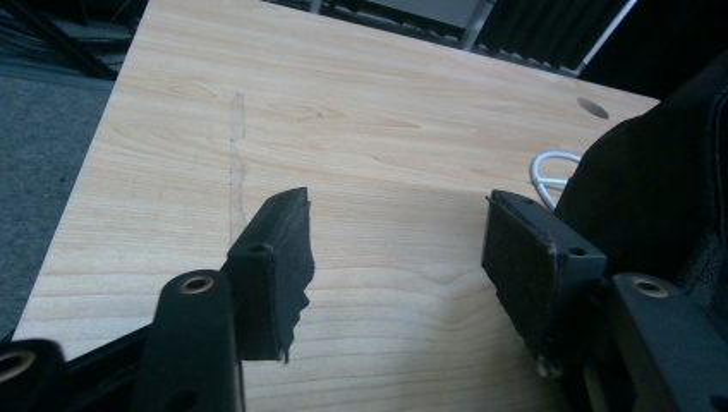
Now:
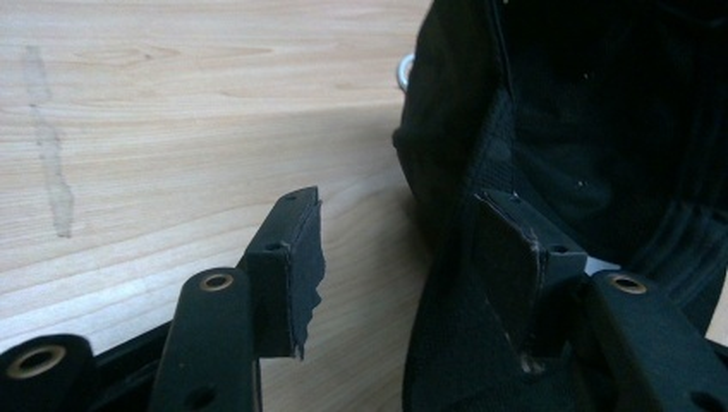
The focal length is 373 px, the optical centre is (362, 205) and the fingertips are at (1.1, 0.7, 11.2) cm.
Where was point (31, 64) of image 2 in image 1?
[237, 107]
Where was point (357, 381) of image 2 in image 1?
out of view
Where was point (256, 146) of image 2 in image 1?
[396, 212]
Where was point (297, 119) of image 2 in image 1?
[434, 194]
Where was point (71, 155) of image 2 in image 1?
[250, 187]
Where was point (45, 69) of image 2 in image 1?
[244, 112]
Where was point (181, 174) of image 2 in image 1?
[330, 223]
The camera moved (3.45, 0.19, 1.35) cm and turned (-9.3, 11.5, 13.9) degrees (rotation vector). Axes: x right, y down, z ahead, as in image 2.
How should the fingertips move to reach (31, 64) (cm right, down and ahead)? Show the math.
Match in image 1: (237, 107)
Lens distortion: small
Without the rotation = (237, 107) rotated by (9.3, -11.5, -13.9) degrees = (105, 74)
Parallax in x = 105 - 31 = 74 px
Pixels from centre = 105 - 362 = -257 px
Depth = (focal length * move right - pixels from centre * move ahead) / parallax = (373 * 3.45 - (-257) * 1.35) / 74 = (1286.85 - (-346.95)) / 74 = 1633.8 / 74 = 22.1 cm
Right of the camera ~ -19.8 cm
Down from the camera ~ -8.5 cm
From the fingertips = (right, down, depth) - fingertips = (-19.8, -8.5, 22.1) - (1.1, 0.7, 11.2) = (-20.9, -9.2, 10.9) cm
Would the fingertips close on that exact spot? no
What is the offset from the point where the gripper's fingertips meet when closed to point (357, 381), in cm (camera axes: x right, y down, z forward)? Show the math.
Match in image 1: out of view, so can't triangulate
Depth by eye ~ 16.4 cm
Right of the camera = (x - centre x) * depth / focal length = (357 - 362) * 16.4 / 373 = -0.2 cm
Down from the camera = (y - centre y) * depth / focal length = (381 - 205) * 16.4 / 373 = 7.7 cm
From the fingertips = (right, down, depth) - fingertips = (-0.2, 7.7, 16.4) - (1.1, 0.7, 11.2) = (-1.3, 7.0, 5.2) cm
Would the fingertips close on that exact spot? no
